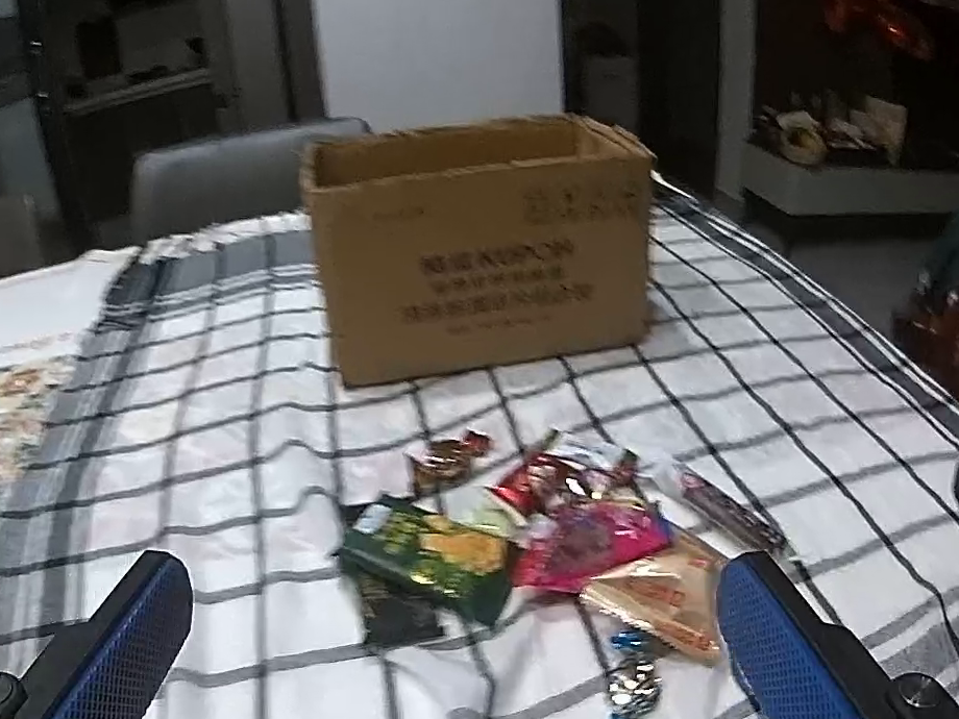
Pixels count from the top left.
If both sat the same distance from one lamp, which of the cardboard box @ (488, 241) or the green biscuit packet @ (400, 542) would cast the larger shadow?
the cardboard box
If only a small saucer is free to put one down on, which would fit on it more easily, the cardboard box @ (488, 241) or the green biscuit packet @ (400, 542)?
the green biscuit packet
